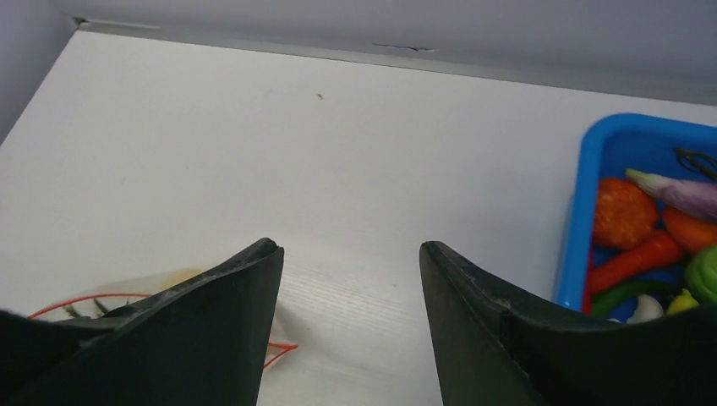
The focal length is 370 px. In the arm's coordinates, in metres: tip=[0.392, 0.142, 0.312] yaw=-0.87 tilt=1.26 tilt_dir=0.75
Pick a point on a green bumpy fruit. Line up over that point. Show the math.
Green bumpy fruit: at (700, 272)
Going straight down, the gripper lands at: (391, 314)
Gap right in the image ≈ 0.278 m
Gap up in the image ≈ 0.024 m
Image right, in the arm's axes = (cos(yaw), sin(yaw)) = (cos(-0.87), sin(-0.87)) = (0.645, -0.764)
Image up, in the arm's axes = (-sin(yaw), cos(yaw)) = (0.764, 0.645)
Move = gap right × image right + gap up × image up = 0.278 × (0.645, -0.764) + 0.024 × (0.764, 0.645) = (0.198, -0.197) m
Goal = tip + move = (0.392, 0.142) + (0.198, -0.197) = (0.590, -0.055) m
Distance to move = √(0.198² + (-0.197)²) = 0.279 m
Already lined up (within 0.02 m)? 0.279 ≥ 0.02, so no
